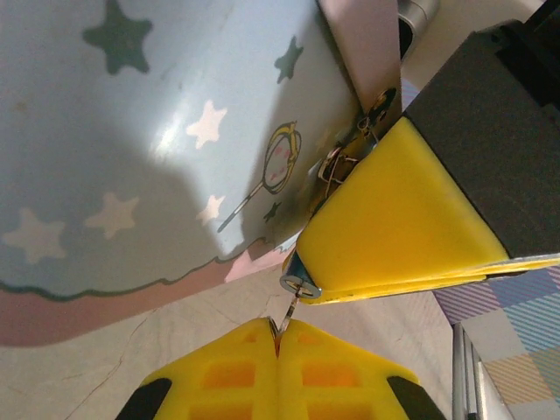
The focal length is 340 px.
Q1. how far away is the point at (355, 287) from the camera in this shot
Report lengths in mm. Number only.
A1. 76

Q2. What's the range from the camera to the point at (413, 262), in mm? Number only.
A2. 69

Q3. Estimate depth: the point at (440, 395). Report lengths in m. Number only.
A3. 0.392

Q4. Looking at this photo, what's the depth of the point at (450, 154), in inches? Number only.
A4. 2.7

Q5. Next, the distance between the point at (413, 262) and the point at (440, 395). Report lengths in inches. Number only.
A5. 16.3

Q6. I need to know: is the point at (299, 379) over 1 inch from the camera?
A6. yes

